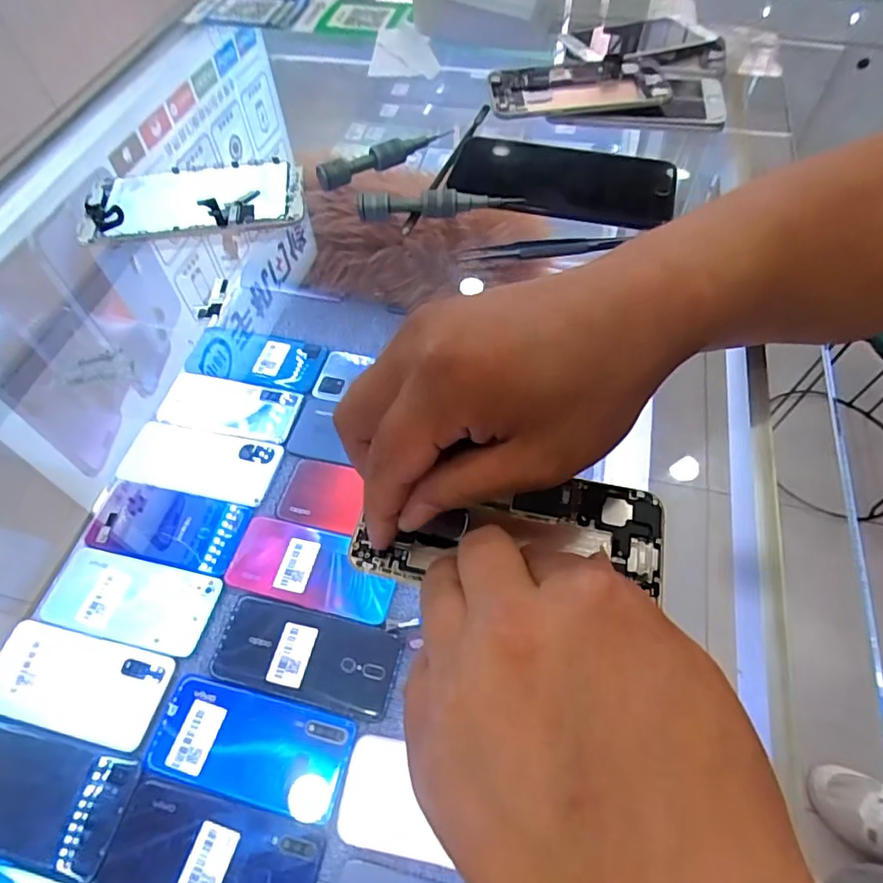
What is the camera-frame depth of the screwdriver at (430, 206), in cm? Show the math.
Opposite edges: (357, 207), (523, 199)
Real size across the line of sight ≈ 11.2 cm
Size in the image = √((523 - 357)² + (207 - 199)²) = 166 px
Focal length ≈ 560 px
Depth = focal length × real size / size in the image = 560 × 11.2 / 166 = 37.8 cm
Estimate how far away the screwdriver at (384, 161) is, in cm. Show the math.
Opposite edges: (317, 180), (452, 129)
Real size across the line of sight ≈ 10.7 cm
Size in the image = √((452 - 317)² + (180 - 129)²) = 144 px
Depth = focal length × real size / size in the image = 560 × 10.7 / 144 = 41.6 cm
